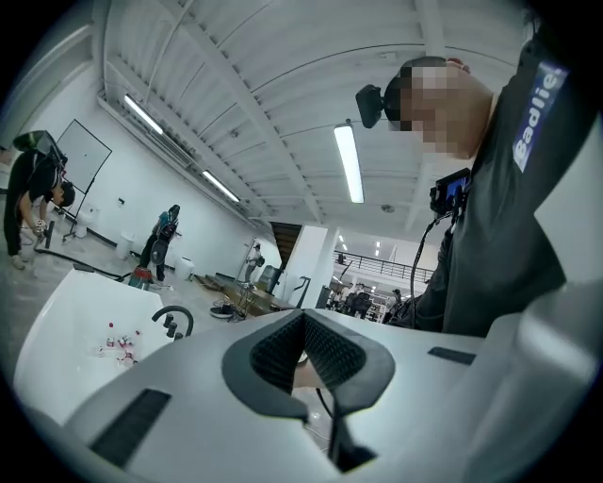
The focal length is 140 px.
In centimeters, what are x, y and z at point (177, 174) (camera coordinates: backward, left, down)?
(-309.1, 359.9, -189.5)

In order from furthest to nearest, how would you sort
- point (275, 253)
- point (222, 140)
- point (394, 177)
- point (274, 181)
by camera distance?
point (275, 253) → point (274, 181) → point (222, 140) → point (394, 177)

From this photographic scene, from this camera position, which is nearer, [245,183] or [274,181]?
[274,181]

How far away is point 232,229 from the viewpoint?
5114mm

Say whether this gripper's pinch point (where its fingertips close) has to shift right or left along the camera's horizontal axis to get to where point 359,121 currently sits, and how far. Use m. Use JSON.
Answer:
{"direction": "right", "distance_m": 0.643}

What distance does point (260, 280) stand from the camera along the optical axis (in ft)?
15.53

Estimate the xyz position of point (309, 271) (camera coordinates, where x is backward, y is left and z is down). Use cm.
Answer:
(-390.3, -19.3, 85.3)

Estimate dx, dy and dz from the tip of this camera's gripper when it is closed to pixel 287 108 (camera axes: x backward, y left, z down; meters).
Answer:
(-1.290, 0.193, -1.708)

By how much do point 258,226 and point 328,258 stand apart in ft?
11.33

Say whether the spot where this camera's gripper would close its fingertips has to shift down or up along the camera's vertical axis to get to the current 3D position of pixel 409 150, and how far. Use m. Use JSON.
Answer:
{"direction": "up", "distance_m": 1.159}

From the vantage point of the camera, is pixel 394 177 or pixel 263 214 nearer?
pixel 394 177

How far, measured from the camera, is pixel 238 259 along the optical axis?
5.60 metres

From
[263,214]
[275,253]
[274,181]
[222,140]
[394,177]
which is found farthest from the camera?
[275,253]

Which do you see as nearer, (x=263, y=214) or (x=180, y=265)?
(x=180, y=265)

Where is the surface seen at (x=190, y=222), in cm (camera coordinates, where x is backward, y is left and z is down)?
(-374.7, 348.4, -57.9)

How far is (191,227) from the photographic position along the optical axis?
3802 mm

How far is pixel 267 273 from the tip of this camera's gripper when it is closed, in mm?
4998

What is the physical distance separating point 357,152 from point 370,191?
3.534 ft

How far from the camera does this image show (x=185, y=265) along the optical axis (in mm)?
3290

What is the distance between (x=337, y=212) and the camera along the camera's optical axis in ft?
10.87

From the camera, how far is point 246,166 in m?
2.79

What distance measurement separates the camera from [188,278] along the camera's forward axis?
3.47 m

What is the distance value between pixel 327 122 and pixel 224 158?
2431 mm

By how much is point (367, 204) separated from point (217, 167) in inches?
134.27

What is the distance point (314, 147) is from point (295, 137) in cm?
31.4

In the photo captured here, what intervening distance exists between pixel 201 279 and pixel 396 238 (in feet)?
18.03

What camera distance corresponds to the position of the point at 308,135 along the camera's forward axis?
169.7 cm
